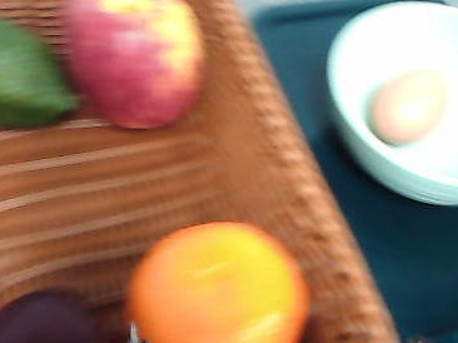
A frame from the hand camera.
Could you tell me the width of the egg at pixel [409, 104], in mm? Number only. 46
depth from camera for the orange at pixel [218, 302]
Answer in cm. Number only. 23.1
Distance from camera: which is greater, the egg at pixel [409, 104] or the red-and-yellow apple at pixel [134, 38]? egg
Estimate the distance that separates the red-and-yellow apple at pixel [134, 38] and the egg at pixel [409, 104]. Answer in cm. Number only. 17.0
